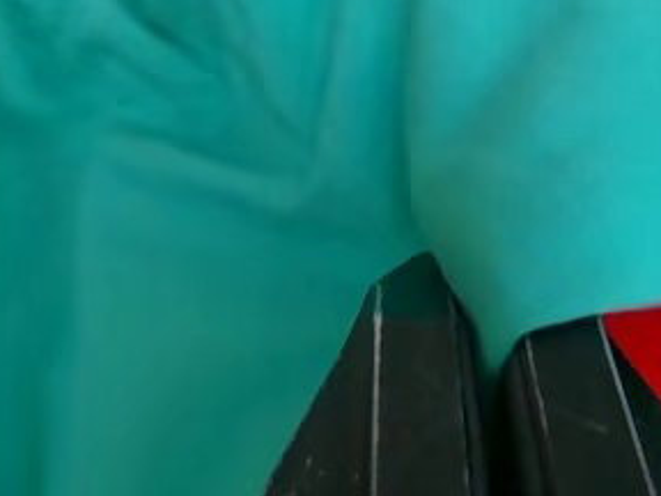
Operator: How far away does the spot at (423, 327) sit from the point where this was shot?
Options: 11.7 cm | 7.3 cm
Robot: 7.3 cm
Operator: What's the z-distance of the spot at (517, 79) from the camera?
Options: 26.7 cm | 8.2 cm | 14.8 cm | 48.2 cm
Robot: 8.2 cm
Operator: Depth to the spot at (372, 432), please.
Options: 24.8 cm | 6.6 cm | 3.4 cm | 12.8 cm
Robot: 6.6 cm
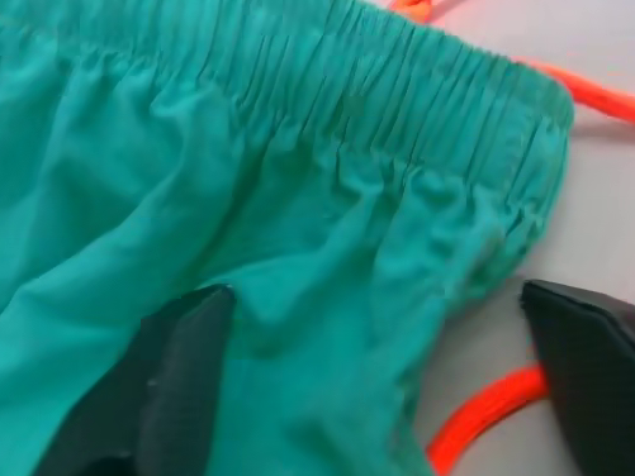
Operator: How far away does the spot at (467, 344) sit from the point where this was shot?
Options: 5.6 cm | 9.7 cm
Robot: 9.7 cm
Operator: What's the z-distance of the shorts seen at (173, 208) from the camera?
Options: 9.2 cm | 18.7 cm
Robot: 9.2 cm
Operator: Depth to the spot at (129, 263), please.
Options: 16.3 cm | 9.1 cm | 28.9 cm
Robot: 9.1 cm
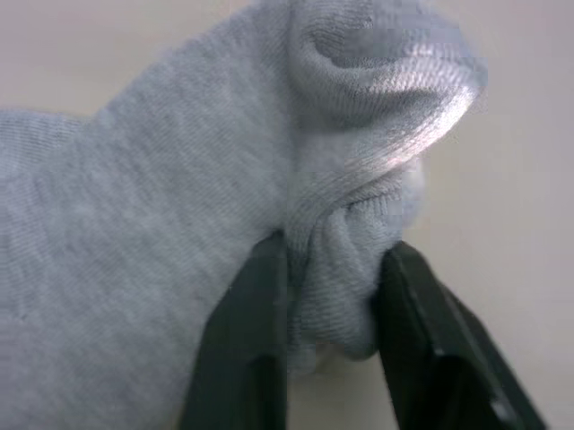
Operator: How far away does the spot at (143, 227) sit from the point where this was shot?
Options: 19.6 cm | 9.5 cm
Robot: 9.5 cm
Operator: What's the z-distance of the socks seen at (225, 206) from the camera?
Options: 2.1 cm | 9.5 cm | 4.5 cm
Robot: 9.5 cm
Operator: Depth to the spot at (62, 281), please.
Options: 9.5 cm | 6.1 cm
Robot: 9.5 cm
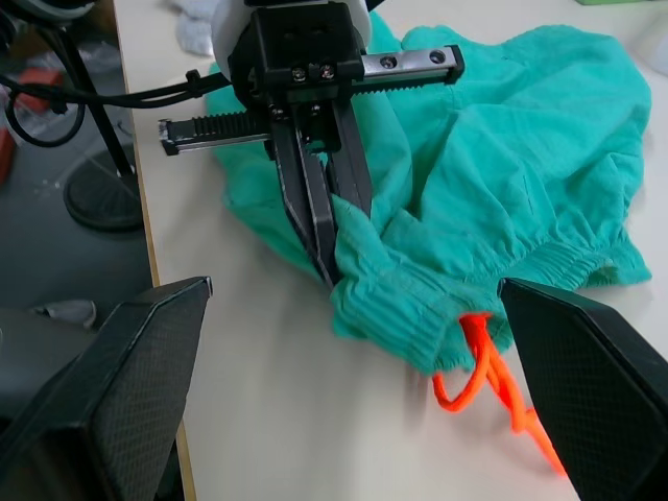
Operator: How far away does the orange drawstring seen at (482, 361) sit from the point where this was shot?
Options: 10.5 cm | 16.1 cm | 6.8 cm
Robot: 16.1 cm
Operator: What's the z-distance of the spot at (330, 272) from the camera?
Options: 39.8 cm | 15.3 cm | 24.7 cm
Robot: 15.3 cm
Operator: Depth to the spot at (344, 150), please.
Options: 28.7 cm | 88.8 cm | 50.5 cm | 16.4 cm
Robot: 16.4 cm
